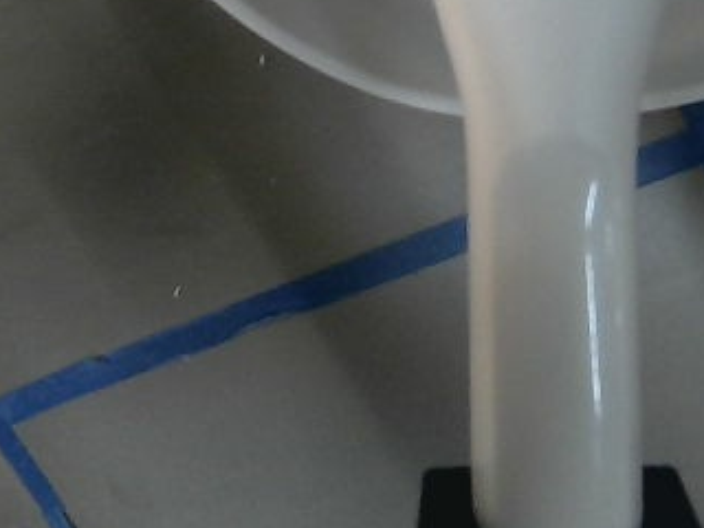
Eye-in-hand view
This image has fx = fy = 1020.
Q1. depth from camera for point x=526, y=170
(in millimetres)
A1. Around 128 millimeters

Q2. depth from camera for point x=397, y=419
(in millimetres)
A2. Around 290 millimeters

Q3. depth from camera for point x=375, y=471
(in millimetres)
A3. Around 301 millimeters

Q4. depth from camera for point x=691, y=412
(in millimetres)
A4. Around 260 millimeters

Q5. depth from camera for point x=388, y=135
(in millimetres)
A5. Around 253 millimeters

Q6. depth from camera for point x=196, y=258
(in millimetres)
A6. Around 288 millimeters

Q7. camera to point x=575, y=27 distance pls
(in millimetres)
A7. Around 123 millimeters

